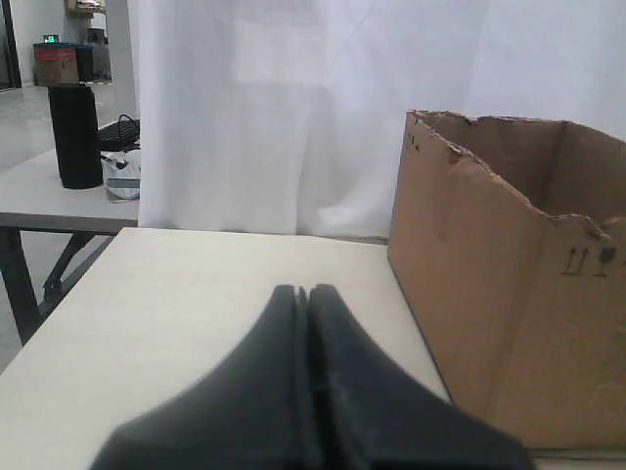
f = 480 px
Q: What's the depth to the black cylinder at x=74, y=135?
Options: 0.930 meters | 0.504 meters | 1.716 meters | 3.166 meters
A: 0.930 meters
Q: Which of the surface at x=424, y=418 and the surface at x=306, y=72 is at the greater distance from the camera?
Options: the surface at x=306, y=72 | the surface at x=424, y=418
A: the surface at x=306, y=72
Q: Is the white curtain at x=294, y=98 or is the surface at x=488, y=332 the farther one from the camera?
Options: the surface at x=488, y=332 | the white curtain at x=294, y=98
A: the white curtain at x=294, y=98
